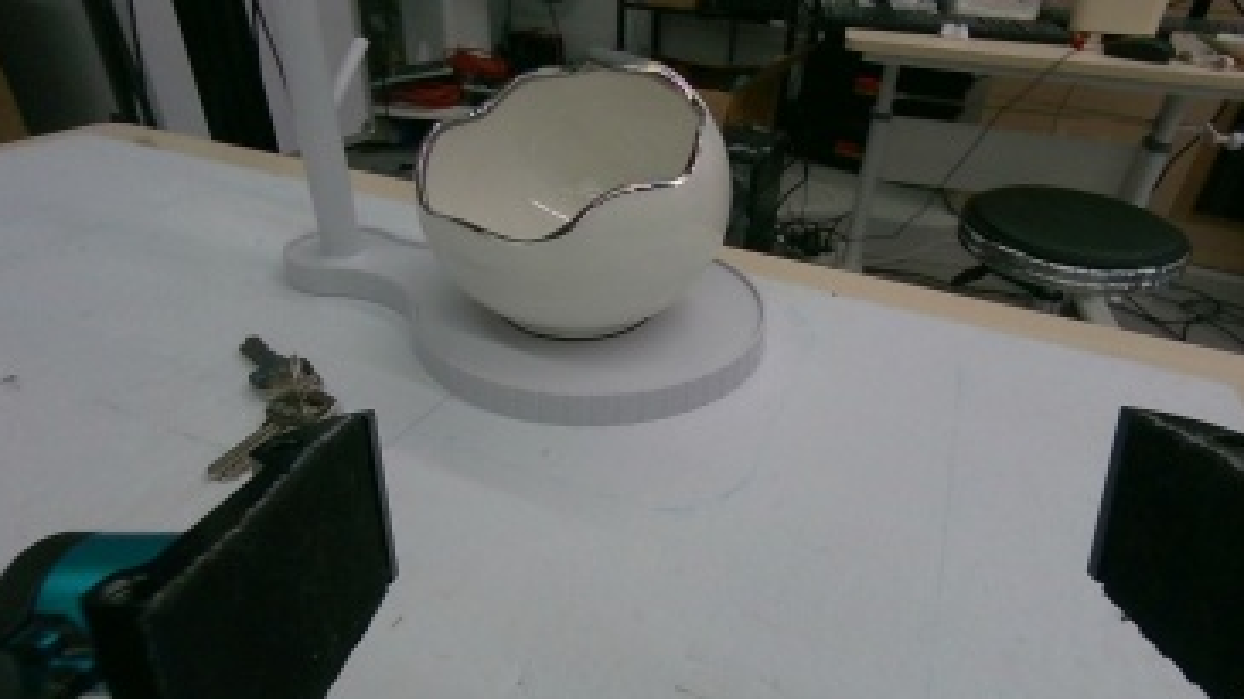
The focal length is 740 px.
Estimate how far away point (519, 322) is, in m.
0.313
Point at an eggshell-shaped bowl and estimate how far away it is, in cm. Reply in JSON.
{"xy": [574, 182], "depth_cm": 36.4}
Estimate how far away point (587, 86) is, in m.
0.338
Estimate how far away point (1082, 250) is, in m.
0.994
